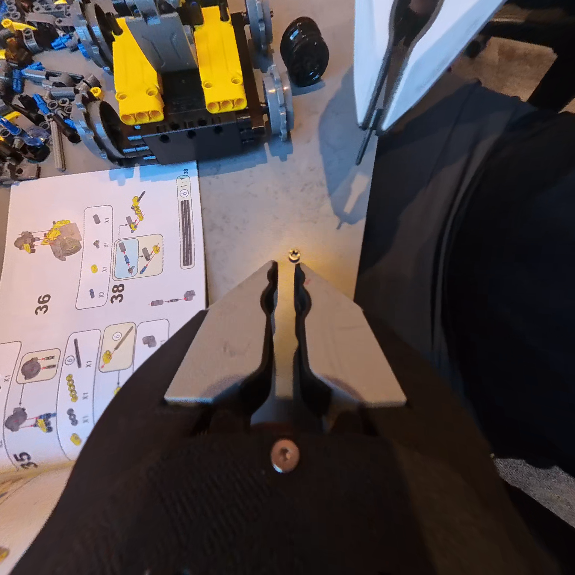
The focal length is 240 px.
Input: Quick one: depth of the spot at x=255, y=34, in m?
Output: ~0.172 m
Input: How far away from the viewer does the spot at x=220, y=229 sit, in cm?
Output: ~16.2 cm
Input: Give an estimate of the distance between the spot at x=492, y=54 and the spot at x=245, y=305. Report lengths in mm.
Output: ~1681 mm
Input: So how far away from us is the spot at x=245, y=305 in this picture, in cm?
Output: ~9.7 cm
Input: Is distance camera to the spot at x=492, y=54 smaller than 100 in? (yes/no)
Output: yes
